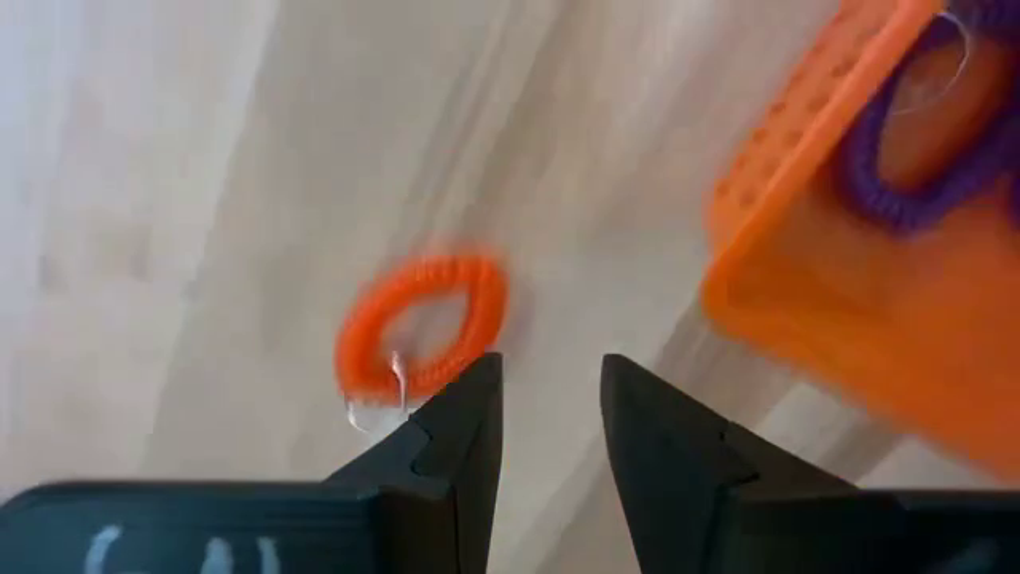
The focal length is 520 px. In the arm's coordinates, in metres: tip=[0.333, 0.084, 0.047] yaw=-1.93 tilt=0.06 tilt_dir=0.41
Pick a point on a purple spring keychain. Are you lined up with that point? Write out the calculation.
Purple spring keychain: at (934, 136)
Where the gripper would land: (554, 299)
Gap right in the image: about 0.091 m
Gap up in the image: about 0.049 m
Image right, in the arm's axes = (cos(yaw), sin(yaw)) = (cos(-1.93), sin(-1.93)) = (-0.352, -0.936)
Image up, in the arm's axes = (-sin(yaw), cos(yaw)) = (0.936, -0.352)
Move = gap right * image right + gap up * image up = 0.091 * (-0.352, -0.936) + 0.049 * (0.936, -0.352) = (0.014, -0.102) m
Goal = tip + move = (0.333, 0.084) + (0.014, -0.102) = (0.347, -0.018) m
Distance to move = sqrt(0.014^2 + (-0.102)^2) = 0.103 m
Lined up (within 0.02 m)? 0.103 >= 0.02, so no
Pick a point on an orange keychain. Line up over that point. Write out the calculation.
Orange keychain: at (424, 319)
Where the gripper would land: (554, 299)
Gap right in the image: about -0.041 m
Gap up in the image: about -0.007 m
Image right, in the arm's axes = (cos(yaw), sin(yaw)) = (cos(-1.93), sin(-1.93)) = (-0.352, -0.936)
Image up, in the arm's axes = (-sin(yaw), cos(yaw)) = (0.936, -0.352)
Move = gap right * image right + gap up * image up = -0.041 * (-0.352, -0.936) + (-0.007) * (0.936, -0.352) = (0.008, 0.041) m
Goal = tip + move = (0.333, 0.084) + (0.008, 0.041) = (0.341, 0.125) m
Distance to move = sqrt(0.008^2 + 0.041^2) = 0.042 m
Already lined up (within 0.02 m)? 0.042 >= 0.02, so no
